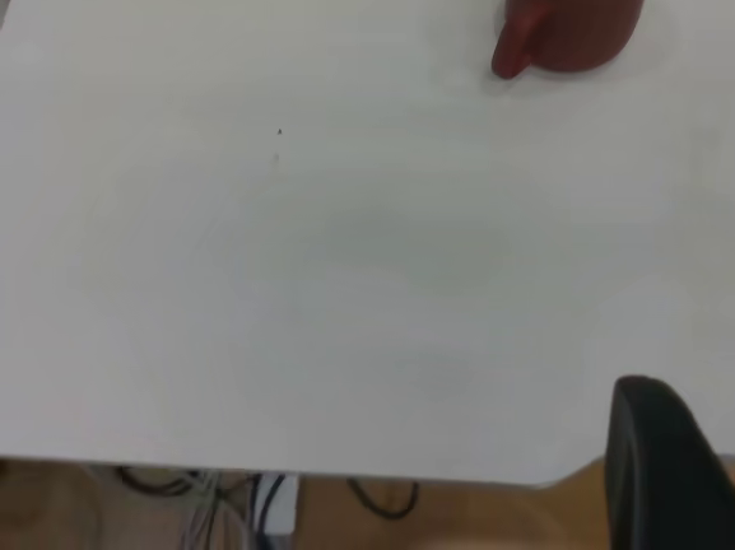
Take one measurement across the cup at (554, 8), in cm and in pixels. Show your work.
True span ≈ 9.0 cm
Edges: (505, 8), (641, 8)
Span in pixels = 641 − 505 = 136 px
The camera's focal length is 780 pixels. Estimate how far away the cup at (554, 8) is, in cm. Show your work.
Depth = focal length × true span ÷ span in pixels = 780 × 9.0 ÷ 136 = 51.6 cm
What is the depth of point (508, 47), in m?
0.521
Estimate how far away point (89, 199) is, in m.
0.517
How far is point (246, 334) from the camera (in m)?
0.484
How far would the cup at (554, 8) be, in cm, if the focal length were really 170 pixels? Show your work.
Depth = focal length × true span ÷ span in pixels = 170 × 9.0 ÷ 136 = 11.2 cm
